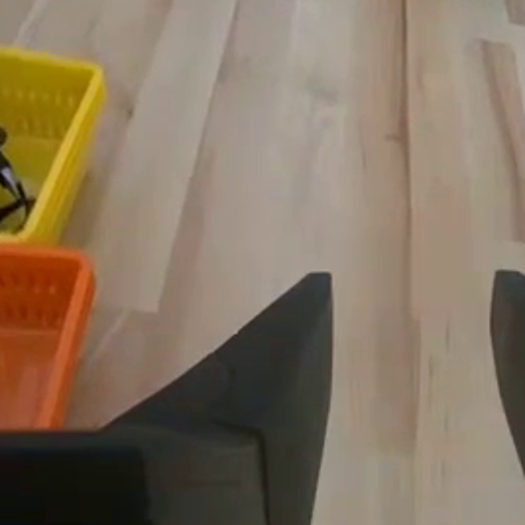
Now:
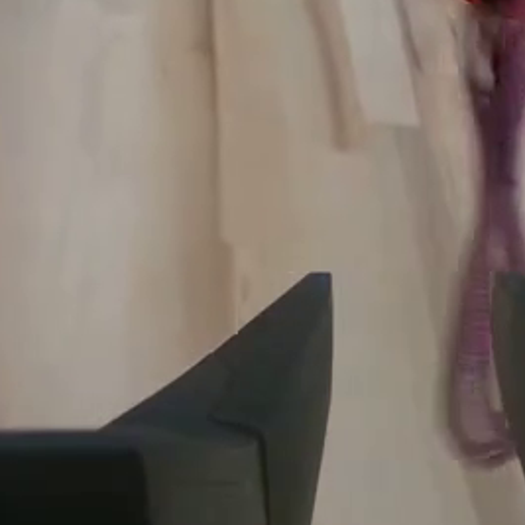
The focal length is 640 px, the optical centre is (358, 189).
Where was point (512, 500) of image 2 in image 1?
out of view
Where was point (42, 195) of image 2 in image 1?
[260, 264]
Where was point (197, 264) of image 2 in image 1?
[389, 340]
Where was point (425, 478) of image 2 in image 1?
out of view
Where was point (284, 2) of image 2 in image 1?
[470, 97]
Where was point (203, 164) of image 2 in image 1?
[396, 246]
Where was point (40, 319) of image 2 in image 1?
hidden
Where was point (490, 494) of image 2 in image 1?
out of view
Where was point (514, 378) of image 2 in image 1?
on the gripper
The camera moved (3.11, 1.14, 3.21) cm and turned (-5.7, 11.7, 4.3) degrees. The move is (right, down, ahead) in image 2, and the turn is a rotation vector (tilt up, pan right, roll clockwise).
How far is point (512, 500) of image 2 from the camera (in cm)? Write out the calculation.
Match in image 1: out of view, so can't triangulate
Estimated depth ≈ 31.0 cm
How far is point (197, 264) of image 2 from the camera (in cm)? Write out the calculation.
Match in image 1: (389, 340)
Lens distortion: small
Without the rotation = (389, 340) rotated by (5.7, -11.7, -4.3) degrees = (267, 277)
Shift in x = 267 − 197 = 70 px
Pixels from centre = 267 − 358 = -91 px
Depth = (focal length × move right − pixels from centre × move ahead) ÷ shift = (640 × 3.11 − (-91) × 3.21) ÷ 70 = (1990.4 − (-292.11)) ÷ 70 = 2282.51 ÷ 70 = 32.6 cm
